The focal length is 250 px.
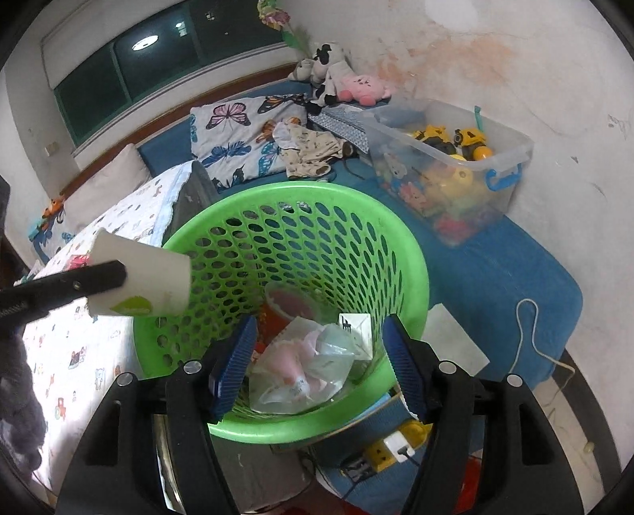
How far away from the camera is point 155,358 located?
0.548 feet

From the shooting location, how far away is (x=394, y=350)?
0.324ft

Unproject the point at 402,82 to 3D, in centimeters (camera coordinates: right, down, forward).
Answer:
(32.9, -67.2, 74.0)

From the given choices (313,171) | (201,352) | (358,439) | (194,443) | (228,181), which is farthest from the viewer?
(228,181)

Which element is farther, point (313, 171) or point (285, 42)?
point (285, 42)

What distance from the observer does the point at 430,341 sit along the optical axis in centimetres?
40.9

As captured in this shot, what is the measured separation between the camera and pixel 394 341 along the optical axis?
100 millimetres

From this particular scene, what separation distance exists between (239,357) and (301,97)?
129.2cm

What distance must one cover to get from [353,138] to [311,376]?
869 millimetres

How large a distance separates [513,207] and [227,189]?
42.97 inches

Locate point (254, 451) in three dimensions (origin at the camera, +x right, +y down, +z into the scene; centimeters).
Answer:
(-7.8, 24.1, 23.1)

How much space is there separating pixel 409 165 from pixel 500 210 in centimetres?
28.4

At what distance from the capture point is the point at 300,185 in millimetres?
283

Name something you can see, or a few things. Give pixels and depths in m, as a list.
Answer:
- single green perforated plastic basket (398, 236): 0.209 m

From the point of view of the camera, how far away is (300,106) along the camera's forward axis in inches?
41.77

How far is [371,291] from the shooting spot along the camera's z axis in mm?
299

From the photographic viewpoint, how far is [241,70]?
1431 millimetres

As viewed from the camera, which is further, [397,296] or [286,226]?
[286,226]
